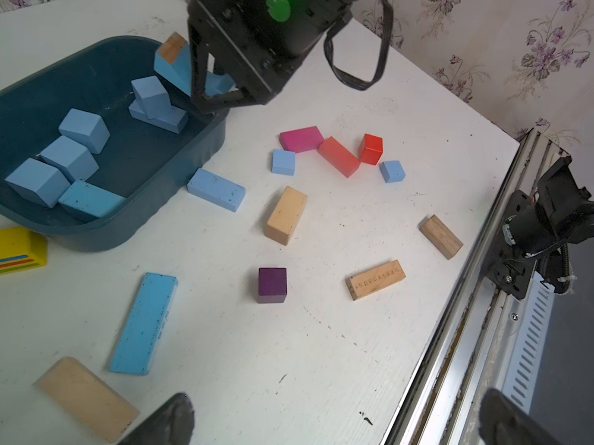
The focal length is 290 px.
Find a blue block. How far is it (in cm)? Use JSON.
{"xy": [149, 312], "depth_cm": 27.8}
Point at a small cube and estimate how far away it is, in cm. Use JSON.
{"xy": [83, 127], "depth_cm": 32.0}
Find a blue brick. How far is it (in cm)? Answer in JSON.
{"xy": [209, 186], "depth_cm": 35.1}
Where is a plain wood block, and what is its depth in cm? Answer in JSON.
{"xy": [86, 396], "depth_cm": 24.0}
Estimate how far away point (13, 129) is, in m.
0.290
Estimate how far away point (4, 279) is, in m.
0.269
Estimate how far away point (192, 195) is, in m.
0.355
